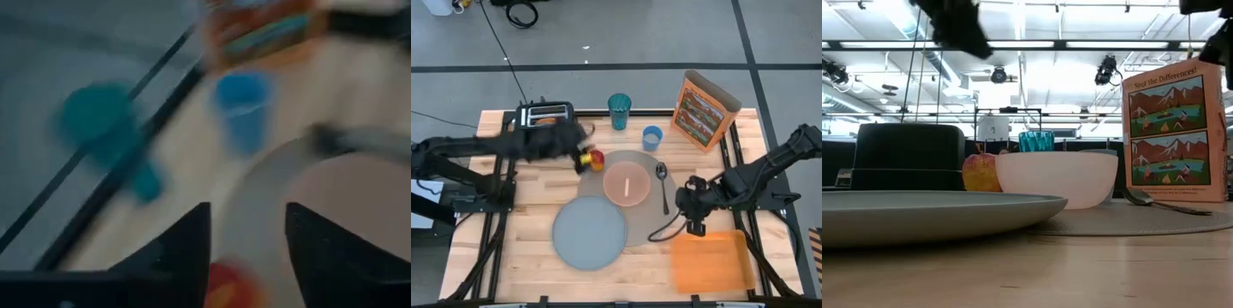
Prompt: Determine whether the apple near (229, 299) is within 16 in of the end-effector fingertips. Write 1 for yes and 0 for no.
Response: 1

